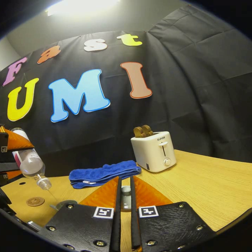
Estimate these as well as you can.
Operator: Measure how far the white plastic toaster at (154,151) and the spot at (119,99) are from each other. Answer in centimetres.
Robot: 43.7
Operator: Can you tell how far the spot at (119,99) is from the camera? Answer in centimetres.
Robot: 68.7
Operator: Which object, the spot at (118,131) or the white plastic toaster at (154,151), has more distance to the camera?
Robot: spot at (118,131)
